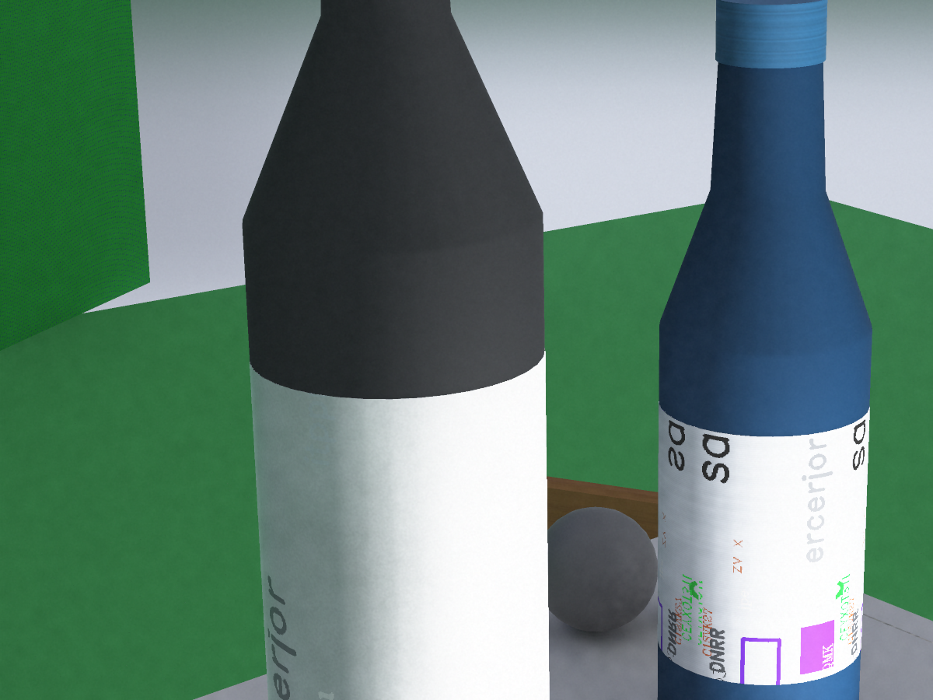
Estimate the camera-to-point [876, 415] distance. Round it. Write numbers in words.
four hundred eighty-four centimetres
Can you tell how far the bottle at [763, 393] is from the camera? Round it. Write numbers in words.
fifty-eight centimetres
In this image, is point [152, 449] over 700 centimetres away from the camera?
nope
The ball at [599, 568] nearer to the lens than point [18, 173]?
yep
